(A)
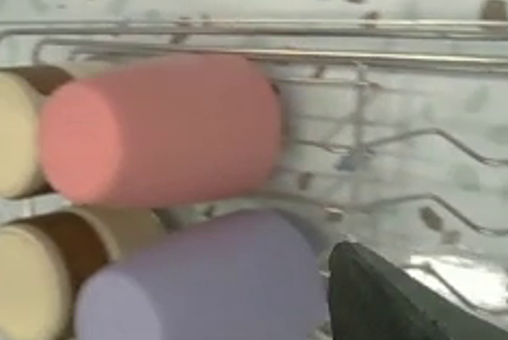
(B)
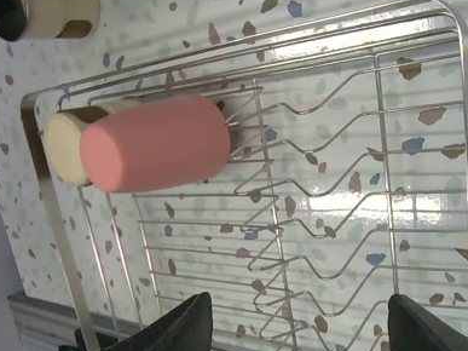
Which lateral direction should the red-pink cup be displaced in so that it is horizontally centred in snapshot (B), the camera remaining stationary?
right
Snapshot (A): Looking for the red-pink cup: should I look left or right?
left
